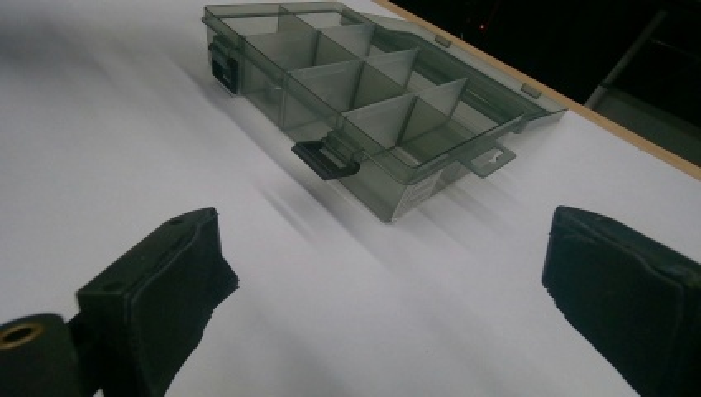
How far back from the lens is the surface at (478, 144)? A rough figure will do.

206 mm from the camera.

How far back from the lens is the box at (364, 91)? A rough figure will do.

253 mm from the camera.

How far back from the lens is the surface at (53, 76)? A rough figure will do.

220 mm from the camera.

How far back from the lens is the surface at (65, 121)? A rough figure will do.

195 mm from the camera.

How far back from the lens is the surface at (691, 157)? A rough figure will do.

1369 mm from the camera.

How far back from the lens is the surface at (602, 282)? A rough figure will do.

70 mm from the camera.

